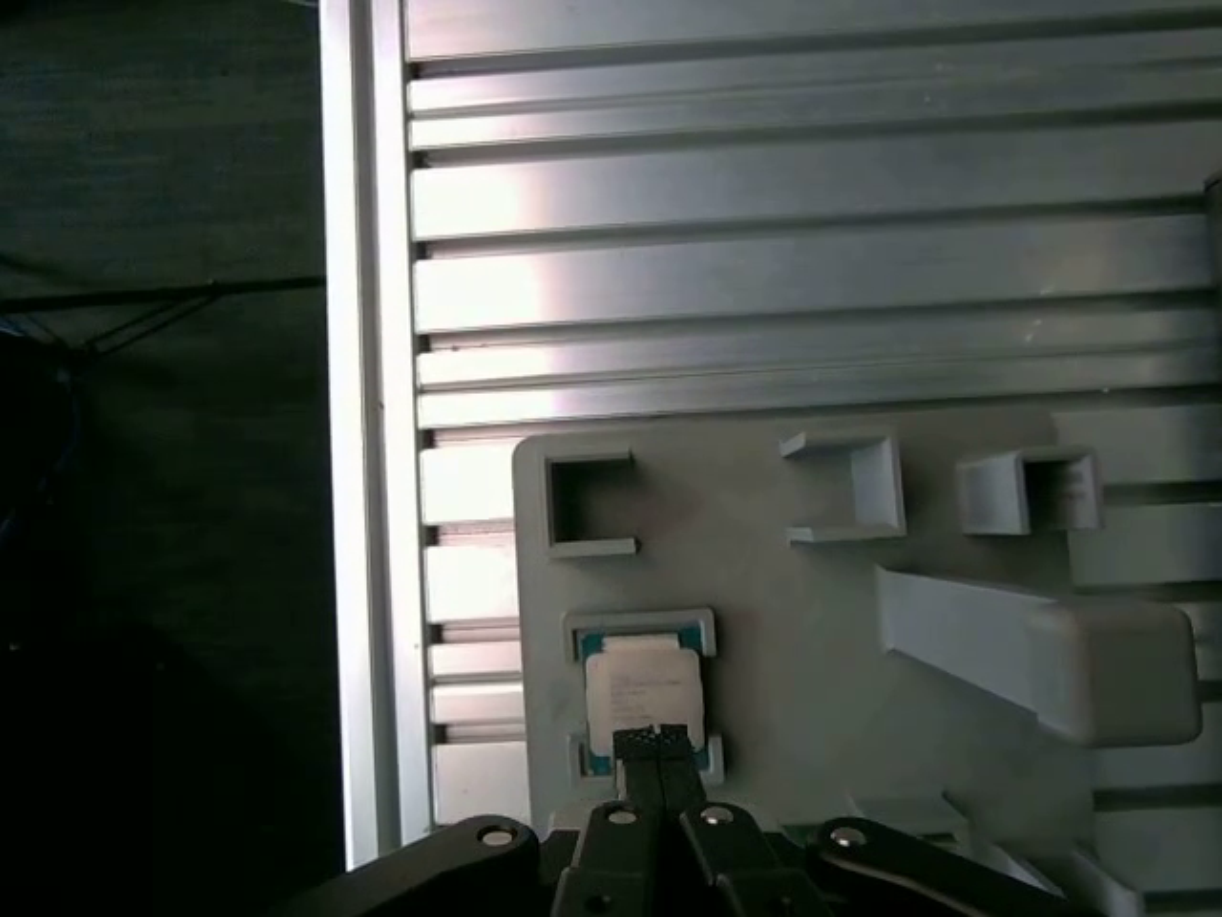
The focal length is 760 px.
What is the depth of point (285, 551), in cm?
115.5
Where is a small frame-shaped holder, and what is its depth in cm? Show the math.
Position in the image: (1041, 488)
Edges: (957, 490), (1100, 490)
Apparent size = 1100 - 957 = 143 px
Physical size ≈ 4.9 cm
Depth = focal length * physical size / apparent size = 760 * 4.9 / 143 = 26.0 cm
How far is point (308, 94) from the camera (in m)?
1.227
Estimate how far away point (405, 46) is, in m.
0.327
